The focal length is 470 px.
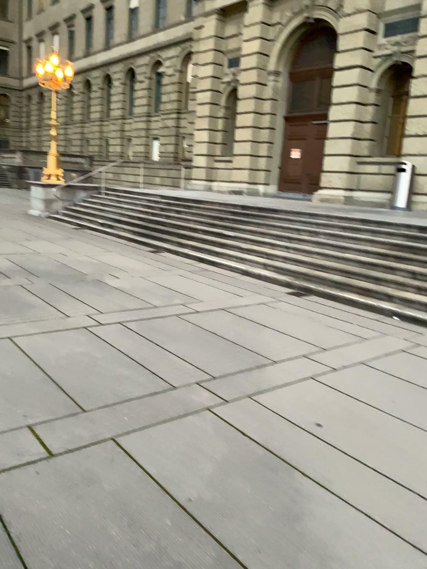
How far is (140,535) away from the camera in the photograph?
83.0 inches

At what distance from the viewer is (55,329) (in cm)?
475

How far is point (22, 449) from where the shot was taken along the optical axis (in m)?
2.70

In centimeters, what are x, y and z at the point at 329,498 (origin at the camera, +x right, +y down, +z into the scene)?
(62, 116, 250)

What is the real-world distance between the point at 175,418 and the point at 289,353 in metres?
1.82

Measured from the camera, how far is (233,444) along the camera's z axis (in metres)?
2.94

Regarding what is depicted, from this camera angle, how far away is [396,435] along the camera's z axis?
3.25 m

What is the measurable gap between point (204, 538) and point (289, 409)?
1510 millimetres

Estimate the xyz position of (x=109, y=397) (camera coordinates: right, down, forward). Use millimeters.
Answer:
(-751, 867, 3418)

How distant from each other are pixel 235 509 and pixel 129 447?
0.78m

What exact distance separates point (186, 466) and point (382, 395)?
198cm

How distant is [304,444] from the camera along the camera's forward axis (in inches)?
119

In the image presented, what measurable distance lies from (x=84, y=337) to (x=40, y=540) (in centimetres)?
269

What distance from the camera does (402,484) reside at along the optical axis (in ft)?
8.83

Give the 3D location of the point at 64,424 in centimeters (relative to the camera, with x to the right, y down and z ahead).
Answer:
(-94, 93, 300)

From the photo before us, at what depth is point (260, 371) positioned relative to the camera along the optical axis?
418cm

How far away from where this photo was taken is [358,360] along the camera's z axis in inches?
185
